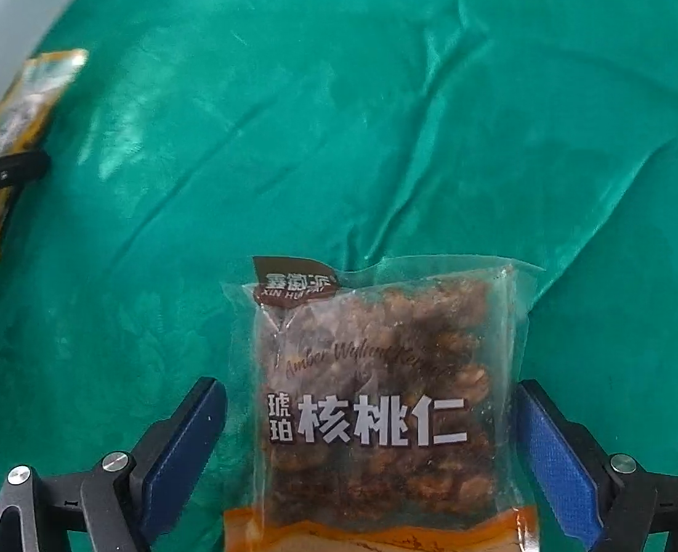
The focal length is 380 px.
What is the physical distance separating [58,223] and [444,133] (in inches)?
7.35

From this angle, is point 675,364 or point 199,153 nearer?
point 675,364

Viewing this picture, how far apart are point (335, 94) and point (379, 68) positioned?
23 millimetres

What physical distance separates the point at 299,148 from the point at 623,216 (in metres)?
0.127

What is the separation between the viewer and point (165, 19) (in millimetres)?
182

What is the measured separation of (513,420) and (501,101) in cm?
11.9

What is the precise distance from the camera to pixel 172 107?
156mm

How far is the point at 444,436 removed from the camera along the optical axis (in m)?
0.085

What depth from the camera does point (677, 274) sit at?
0.333 feet

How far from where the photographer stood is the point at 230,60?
0.158 meters

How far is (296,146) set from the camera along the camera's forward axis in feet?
0.448

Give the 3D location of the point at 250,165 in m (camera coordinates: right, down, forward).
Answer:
(-0.034, -0.042, 0.138)

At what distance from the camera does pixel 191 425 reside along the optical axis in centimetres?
8.9

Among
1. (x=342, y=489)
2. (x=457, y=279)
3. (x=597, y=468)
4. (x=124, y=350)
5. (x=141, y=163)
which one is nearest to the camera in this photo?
(x=597, y=468)

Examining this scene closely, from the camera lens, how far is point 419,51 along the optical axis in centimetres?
14.1

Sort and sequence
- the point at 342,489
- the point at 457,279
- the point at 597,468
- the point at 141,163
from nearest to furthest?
the point at 597,468 → the point at 342,489 → the point at 457,279 → the point at 141,163

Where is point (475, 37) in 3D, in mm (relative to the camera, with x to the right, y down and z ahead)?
(61, -111, 140)

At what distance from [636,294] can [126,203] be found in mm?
208

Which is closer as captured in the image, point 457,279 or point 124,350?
point 457,279

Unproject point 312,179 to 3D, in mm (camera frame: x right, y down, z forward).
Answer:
(-10, -35, 132)

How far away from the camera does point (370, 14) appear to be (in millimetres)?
151

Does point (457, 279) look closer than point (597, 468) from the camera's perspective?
No
